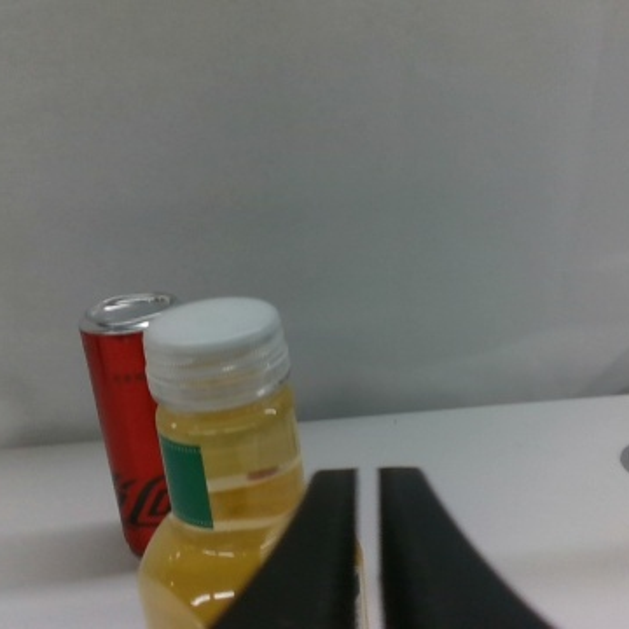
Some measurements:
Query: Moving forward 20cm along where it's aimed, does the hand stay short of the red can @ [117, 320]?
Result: Yes
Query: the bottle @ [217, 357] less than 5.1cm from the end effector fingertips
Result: No
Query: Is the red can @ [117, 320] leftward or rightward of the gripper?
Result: Left
